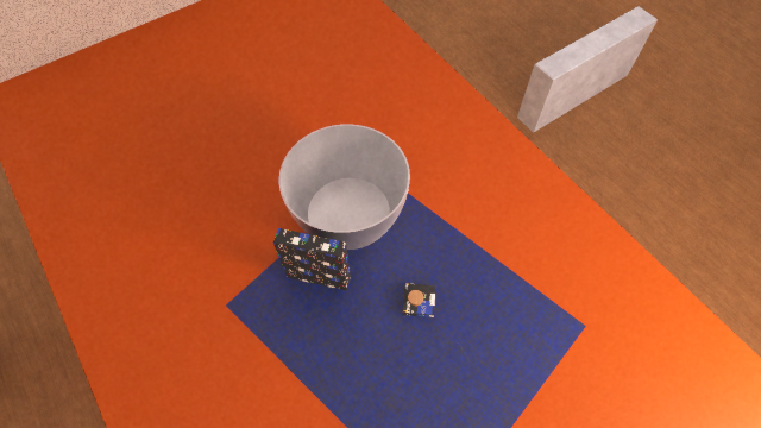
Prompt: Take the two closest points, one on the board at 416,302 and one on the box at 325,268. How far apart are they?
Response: 109 millimetres

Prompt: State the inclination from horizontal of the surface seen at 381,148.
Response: 81 deg

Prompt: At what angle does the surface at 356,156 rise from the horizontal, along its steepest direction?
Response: 74 deg

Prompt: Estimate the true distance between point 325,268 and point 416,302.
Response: 188 millimetres

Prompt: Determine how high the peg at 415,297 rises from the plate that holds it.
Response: 7 millimetres

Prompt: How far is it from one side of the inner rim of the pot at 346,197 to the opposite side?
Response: 243 millimetres

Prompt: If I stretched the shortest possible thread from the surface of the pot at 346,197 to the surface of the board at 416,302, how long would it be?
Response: 102 millimetres

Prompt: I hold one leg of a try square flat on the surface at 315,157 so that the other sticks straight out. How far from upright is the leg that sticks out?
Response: 77 deg

